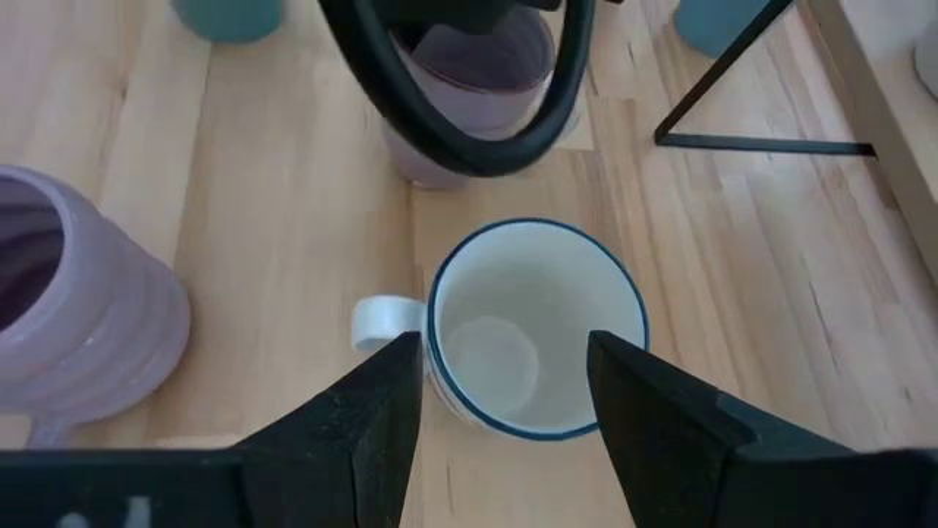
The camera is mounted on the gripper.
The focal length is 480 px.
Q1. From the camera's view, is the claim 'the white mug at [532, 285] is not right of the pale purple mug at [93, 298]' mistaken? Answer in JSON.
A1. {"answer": "yes"}

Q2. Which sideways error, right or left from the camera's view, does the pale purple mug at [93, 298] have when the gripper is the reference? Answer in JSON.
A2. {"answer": "left"}

